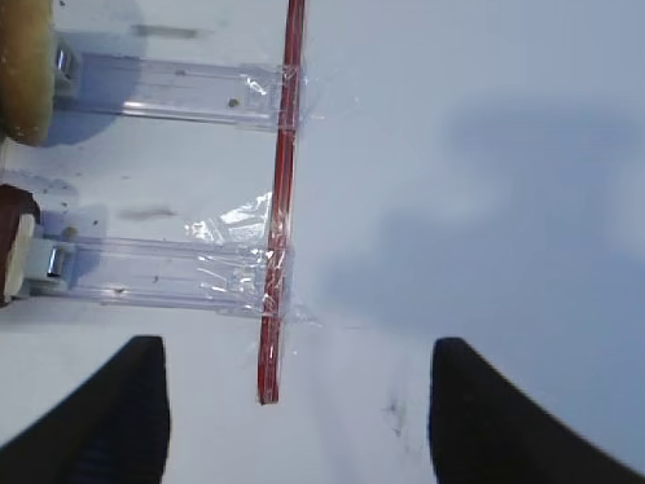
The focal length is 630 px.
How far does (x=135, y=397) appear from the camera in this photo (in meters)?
0.10

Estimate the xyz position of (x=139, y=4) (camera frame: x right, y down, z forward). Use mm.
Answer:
(-110, -142, 371)

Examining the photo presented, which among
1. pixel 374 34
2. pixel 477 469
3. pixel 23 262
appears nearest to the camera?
pixel 477 469

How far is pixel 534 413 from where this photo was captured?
92 mm

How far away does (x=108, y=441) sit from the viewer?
0.280 ft

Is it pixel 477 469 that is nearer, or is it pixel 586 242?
pixel 477 469

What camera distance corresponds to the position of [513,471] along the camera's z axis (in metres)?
0.08

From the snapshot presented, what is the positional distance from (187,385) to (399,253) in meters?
0.27

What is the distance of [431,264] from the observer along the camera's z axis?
361 mm

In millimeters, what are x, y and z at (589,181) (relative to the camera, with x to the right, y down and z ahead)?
(155, -35, 373)

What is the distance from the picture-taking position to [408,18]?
0.38 m

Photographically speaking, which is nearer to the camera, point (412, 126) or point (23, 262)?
point (23, 262)

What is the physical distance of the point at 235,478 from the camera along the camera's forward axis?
338 mm

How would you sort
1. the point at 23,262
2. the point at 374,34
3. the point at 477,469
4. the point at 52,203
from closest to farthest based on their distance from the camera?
the point at 477,469, the point at 23,262, the point at 52,203, the point at 374,34

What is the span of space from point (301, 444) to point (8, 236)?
0.596 ft

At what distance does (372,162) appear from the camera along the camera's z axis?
1.203 feet

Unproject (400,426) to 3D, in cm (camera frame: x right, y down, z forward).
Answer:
(1.2, 2.8, 9.9)

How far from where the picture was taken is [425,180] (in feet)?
1.21

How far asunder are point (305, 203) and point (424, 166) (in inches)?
2.88

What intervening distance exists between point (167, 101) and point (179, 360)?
0.486 ft

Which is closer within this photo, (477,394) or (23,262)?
(477,394)

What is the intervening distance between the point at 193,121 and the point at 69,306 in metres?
0.12

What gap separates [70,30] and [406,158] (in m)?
0.21
